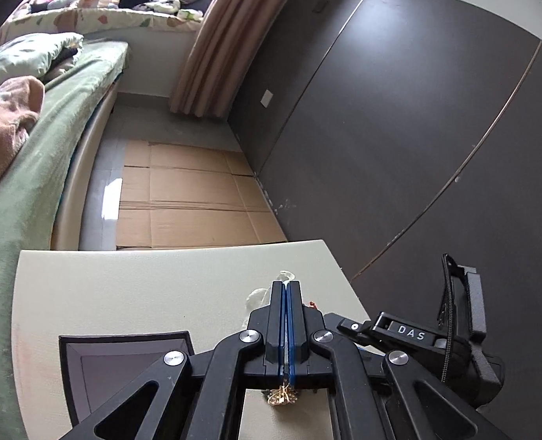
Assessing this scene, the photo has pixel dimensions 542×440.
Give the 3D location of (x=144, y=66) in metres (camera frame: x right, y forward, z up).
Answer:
(-0.808, 1.139, 0.968)

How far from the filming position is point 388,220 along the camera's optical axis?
2.147 ft

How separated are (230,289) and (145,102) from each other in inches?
62.63

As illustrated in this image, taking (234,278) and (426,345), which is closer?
(426,345)

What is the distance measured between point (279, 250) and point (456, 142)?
0.543 m

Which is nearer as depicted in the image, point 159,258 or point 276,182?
point 159,258

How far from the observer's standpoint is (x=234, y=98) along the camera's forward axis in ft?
5.057

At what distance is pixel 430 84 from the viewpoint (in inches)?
19.90

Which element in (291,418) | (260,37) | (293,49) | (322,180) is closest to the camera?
(291,418)

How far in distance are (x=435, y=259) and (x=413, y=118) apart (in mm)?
406

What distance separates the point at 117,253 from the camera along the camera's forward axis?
0.229 metres

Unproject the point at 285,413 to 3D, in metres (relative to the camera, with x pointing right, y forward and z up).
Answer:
(0.011, 0.183, -0.191)

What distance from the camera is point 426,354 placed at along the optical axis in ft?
0.386

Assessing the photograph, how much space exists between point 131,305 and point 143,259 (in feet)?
0.191

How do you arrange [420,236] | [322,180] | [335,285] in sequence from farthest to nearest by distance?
[322,180] → [420,236] → [335,285]

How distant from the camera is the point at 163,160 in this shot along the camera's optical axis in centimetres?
107.7

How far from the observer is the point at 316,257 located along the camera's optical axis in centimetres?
36.1

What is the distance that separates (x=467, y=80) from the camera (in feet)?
1.330

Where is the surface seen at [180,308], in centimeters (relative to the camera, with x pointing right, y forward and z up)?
(-9.4, 22.3, -9.0)

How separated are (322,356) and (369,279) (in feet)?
2.324

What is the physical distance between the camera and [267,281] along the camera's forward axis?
11.61 inches

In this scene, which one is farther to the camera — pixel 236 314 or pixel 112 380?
pixel 236 314

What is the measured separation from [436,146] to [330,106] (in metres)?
0.461
